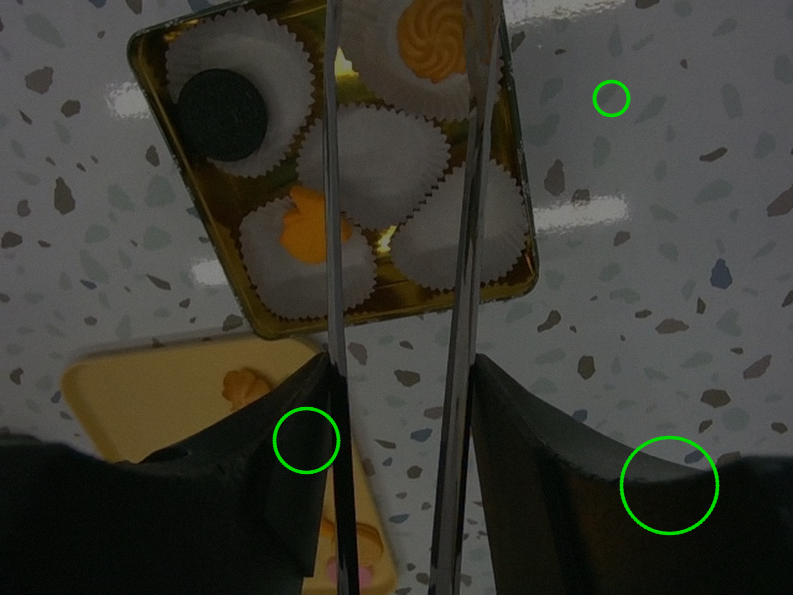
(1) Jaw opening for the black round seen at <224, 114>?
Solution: My estimate is 4.4 centimetres.
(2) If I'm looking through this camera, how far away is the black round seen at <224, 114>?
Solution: The black round seen at <224, 114> sits about 25.0 centimetres away.
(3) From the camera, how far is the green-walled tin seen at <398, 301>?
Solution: It's about 28.8 centimetres away.
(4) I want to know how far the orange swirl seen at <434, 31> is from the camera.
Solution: 23.1 centimetres.
